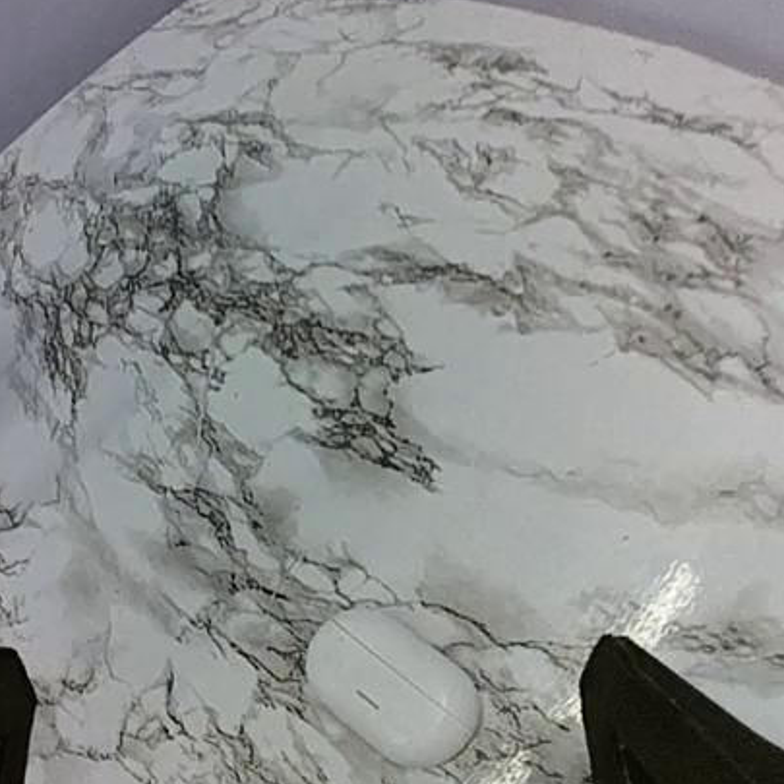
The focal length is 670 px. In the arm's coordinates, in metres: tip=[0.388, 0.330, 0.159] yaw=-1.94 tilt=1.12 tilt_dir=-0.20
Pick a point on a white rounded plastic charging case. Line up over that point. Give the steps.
White rounded plastic charging case: pixel (411, 705)
Where the gripper would land: (436, 733)
Offset right in the picture: about -0.007 m
Offset up in the picture: about 0.010 m
Picture right, in the arm's axes = (cos(yaw), sin(yaw)) = (cos(-1.94), sin(-1.94)) = (-0.361, -0.933)
Picture up, in the arm's axes = (-sin(yaw), cos(yaw)) = (0.933, -0.361)
Move = offset right * picture right + offset up * picture up = -0.007 * (-0.361, -0.933) + 0.010 * (0.933, -0.361) = (0.012, 0.003) m
Target = tip + move = (0.388, 0.330) + (0.012, 0.003) = (0.400, 0.333) m
Length of the move = sqrt(0.012^2 + 0.003^2) = 0.012 m
Lined up already (within 0.02 m)? 0.012 < 0.02, so yes
